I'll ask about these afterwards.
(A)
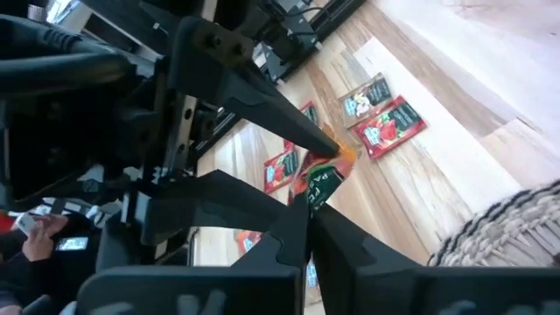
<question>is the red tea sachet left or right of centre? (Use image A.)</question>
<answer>Right</answer>
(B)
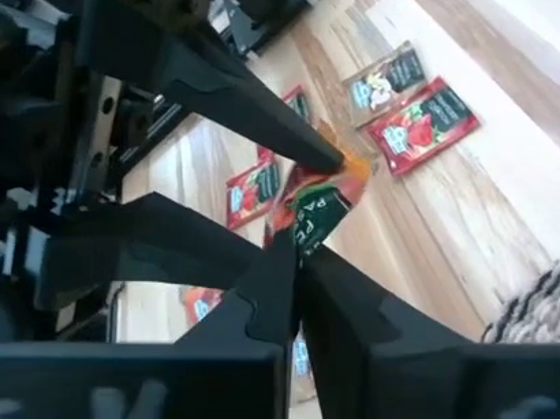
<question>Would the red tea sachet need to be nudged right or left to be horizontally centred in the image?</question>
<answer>Left</answer>
